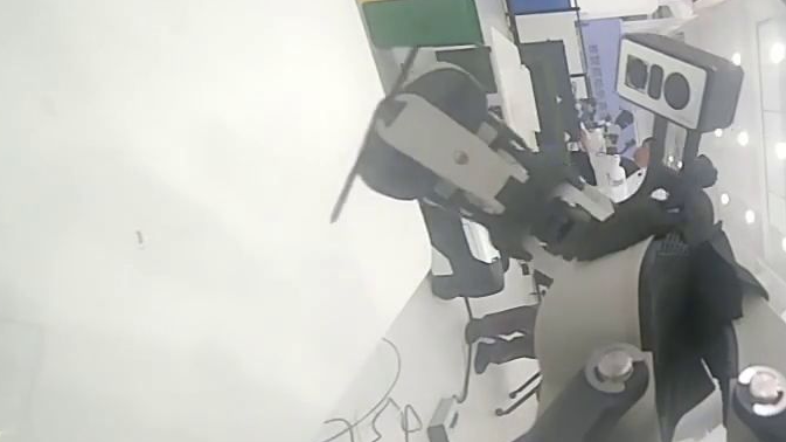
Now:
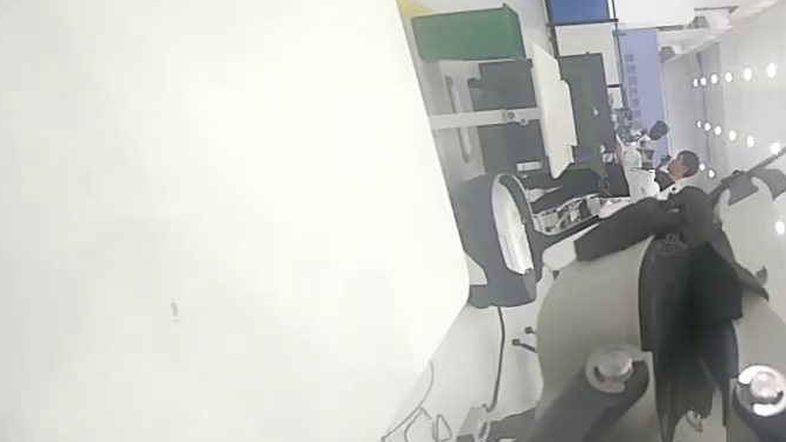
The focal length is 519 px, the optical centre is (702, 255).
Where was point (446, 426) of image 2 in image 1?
[416, 416]
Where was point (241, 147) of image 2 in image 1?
[196, 93]
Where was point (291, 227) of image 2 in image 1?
[249, 175]
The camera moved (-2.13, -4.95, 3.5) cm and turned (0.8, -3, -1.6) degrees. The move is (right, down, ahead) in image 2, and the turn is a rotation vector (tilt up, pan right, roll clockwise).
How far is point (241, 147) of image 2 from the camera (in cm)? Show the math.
In image 1: (196, 93)
Lens distortion: small
Without the rotation = (196, 93) rotated by (-0.8, 3, 1.6) degrees = (253, 95)
Shift in y = 95 − 147 = -52 px
Pixels from centre = 95 − 255 = -160 px
Depth = (focal length × move down − pixels from centre × move ahead) / shift = (519 × (-4.95) − (-160) × 3.5) / (-52) = (-2569.05 − (-560)) / (-52) = -2009.05 / (-52) = 38.6 cm
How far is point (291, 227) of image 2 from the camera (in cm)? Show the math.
In image 1: (249, 175)
Lens distortion: small
Without the rotation = (249, 175) rotated by (-0.8, 3, 1.6) degrees = (298, 174)
Shift in y = 174 − 227 = -53 px
Pixels from centre = 174 − 255 = -81 px
Depth = (focal length × move down − pixels from centre × move ahead) / shift = (519 × (-4.95) − (-81) × 3.5) / (-53) = (-2569.05 − (-283.5)) / (-53) = -2285.55 / (-53) = 43.1 cm
